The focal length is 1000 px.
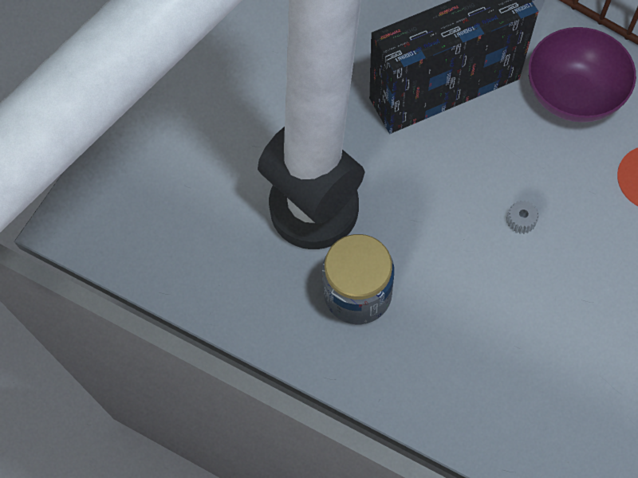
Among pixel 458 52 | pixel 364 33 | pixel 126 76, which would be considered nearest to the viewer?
pixel 126 76

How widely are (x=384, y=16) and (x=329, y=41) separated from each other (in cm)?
53.4

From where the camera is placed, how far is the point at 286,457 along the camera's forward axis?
4.421ft

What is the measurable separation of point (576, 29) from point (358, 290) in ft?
1.69

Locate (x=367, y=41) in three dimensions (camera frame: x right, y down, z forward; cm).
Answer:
(7.1, -29.1, 147.9)

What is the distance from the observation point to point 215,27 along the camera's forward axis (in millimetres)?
1497

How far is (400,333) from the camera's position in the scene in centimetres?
130.0

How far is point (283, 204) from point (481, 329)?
1.010 feet

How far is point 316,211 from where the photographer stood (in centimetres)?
122.7

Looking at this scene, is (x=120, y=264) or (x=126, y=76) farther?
(x=120, y=264)

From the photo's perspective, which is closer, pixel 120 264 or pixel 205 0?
pixel 205 0

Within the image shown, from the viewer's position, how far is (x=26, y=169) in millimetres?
757

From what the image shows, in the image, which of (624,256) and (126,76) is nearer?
(126,76)

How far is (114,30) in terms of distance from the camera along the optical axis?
76.2 cm

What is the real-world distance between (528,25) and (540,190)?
222mm

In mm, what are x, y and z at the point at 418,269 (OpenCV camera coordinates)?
(132, 41, 1334)

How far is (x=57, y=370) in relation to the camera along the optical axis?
2.16 m

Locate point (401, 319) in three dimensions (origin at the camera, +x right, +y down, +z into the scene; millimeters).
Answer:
(108, 104, 1308)

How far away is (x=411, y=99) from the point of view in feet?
4.43

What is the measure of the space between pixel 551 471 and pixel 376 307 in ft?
0.96

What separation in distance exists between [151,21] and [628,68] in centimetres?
84.6

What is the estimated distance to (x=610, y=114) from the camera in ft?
4.47

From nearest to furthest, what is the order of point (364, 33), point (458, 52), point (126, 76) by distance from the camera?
point (126, 76)
point (458, 52)
point (364, 33)
